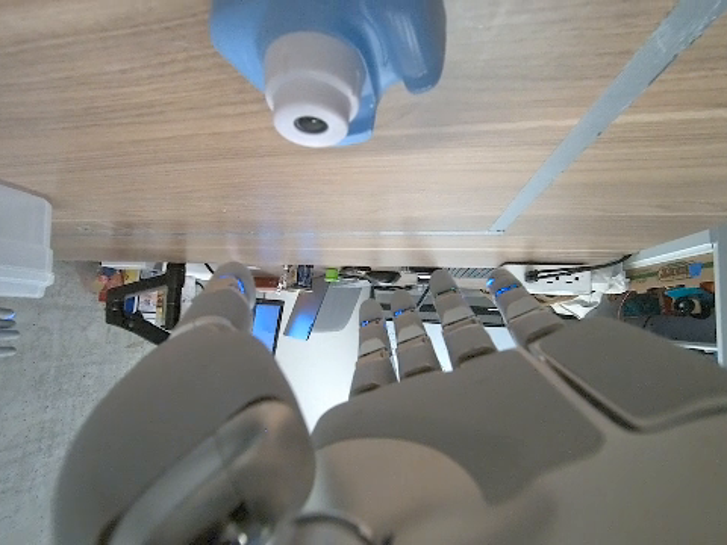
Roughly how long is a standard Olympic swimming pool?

50 metres

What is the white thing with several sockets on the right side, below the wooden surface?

It looks like a power strip.

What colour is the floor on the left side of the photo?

The floor on the left is grey.

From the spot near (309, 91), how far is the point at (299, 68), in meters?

roughly 0.007m

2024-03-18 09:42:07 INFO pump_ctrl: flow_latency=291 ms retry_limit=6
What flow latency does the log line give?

291 ms

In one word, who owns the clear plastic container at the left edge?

Unknown

